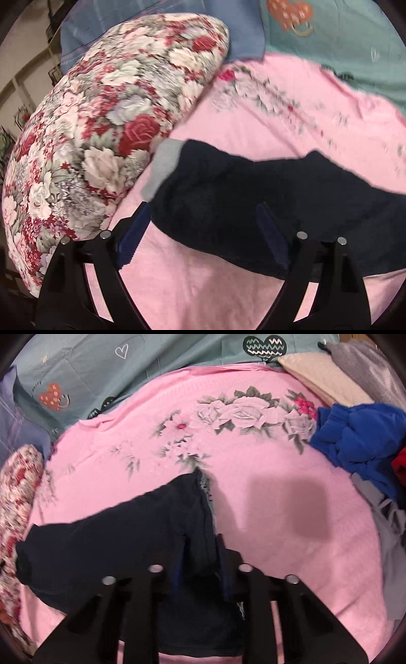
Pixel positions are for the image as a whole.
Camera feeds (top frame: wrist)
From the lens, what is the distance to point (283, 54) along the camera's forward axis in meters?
0.380

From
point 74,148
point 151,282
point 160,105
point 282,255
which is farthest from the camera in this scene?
point 160,105

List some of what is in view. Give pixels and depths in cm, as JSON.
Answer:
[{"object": "grey cuff", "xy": [162, 170], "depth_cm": 20.8}, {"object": "pink flowered blanket", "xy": [266, 122], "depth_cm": 28.3}, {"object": "rolled floral quilt", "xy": [101, 127], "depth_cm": 19.6}]

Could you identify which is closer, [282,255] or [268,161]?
[282,255]

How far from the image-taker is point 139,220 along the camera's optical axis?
9.2cm

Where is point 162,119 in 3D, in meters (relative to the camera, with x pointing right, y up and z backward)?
(-0.071, 0.075, -0.262)

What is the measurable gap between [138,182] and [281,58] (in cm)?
53.7

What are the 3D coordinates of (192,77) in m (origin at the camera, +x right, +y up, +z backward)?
(-0.021, 0.180, -0.298)

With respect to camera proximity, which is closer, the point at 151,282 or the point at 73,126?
the point at 151,282

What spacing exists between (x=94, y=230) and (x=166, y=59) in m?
0.346

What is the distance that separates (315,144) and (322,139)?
2.4cm

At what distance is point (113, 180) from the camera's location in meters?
0.204

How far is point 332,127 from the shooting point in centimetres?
24.8

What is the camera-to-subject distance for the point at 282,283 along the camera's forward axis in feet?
0.434

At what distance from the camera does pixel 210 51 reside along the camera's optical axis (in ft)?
1.045

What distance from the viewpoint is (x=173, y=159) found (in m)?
0.209

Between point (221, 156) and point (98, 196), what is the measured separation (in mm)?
187

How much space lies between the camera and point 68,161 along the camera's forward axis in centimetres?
15.9
